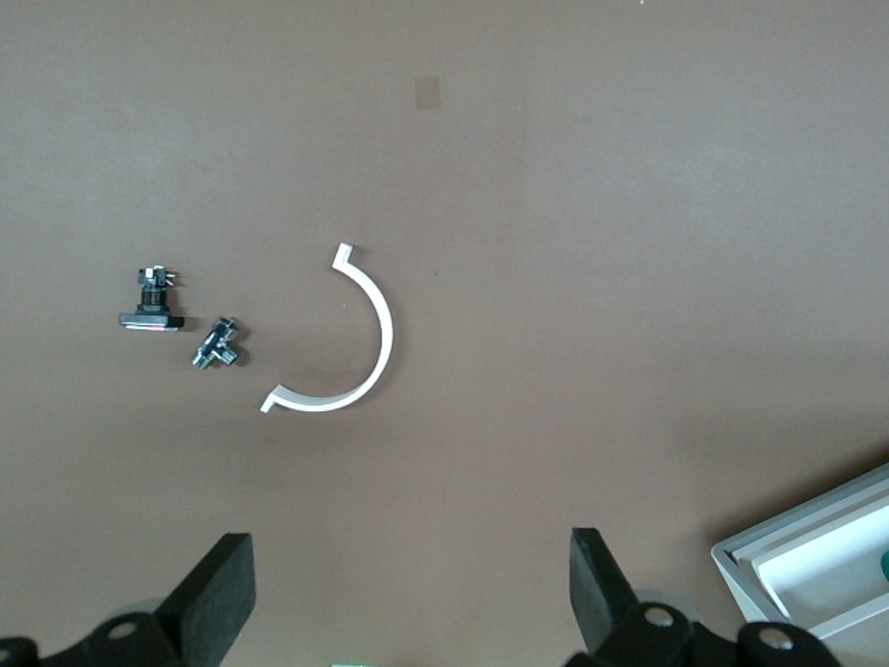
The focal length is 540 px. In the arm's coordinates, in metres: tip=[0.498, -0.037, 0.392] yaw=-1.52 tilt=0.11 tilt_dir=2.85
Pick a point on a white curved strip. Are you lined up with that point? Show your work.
White curved strip: pixel (288, 399)
Going straight down, the gripper lands at: (453, 326)
Gap right in the image ≈ -0.173 m
Gap up in the image ≈ -0.073 m
Image right, in the arm's axes = (cos(yaw), sin(yaw)) = (cos(-1.52), sin(-1.52)) = (0.051, -0.999)
Image up, in the arm's axes = (-sin(yaw), cos(yaw)) = (0.999, 0.051)
Move = gap right * image right + gap up * image up = -0.173 * (0.051, -0.999) + (-0.073) * (0.999, 0.051) = (-0.082, 0.169) m
New position = tip + move = (0.498, -0.037) + (-0.082, 0.169) = (0.416, 0.132) m
Distance to move = sqrt((-0.082)^2 + 0.169^2) = 0.188 m
Lined up (within 0.02 m)? 0.188 >= 0.02, so no
